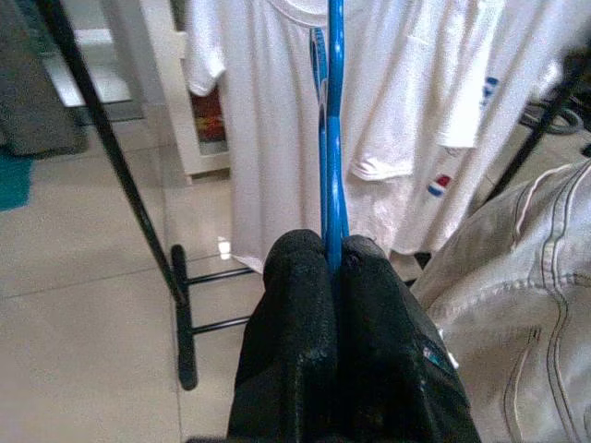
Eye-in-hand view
distance between the surface at x=257, y=224 and the surface at x=48, y=311 = 57.7 centimetres.
depth separation the surface at x=556, y=267 to the surface at x=476, y=87 = 23.3 centimetres.
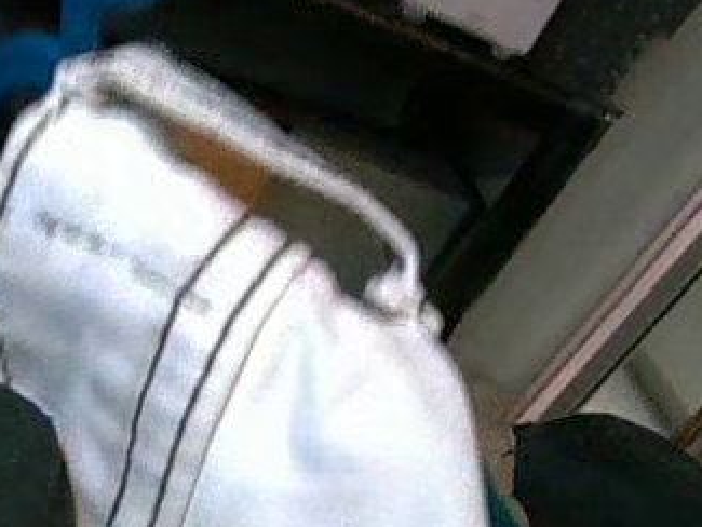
distance between the surface at x=681, y=430 and the surface at x=400, y=22 = 79.3 centimetres.
depth separation the surface at x=273, y=409 to the surface at x=400, y=22 = 98.5 centimetres.
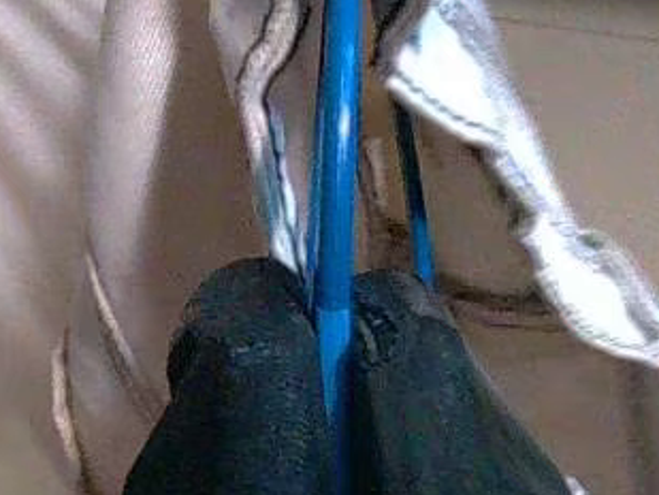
distance between the surface at x=297, y=434 and the surface at x=410, y=466 = 0.9 centimetres.
depth separation the surface at x=410, y=387 to the surface at x=1, y=99 = 39.9 centimetres.
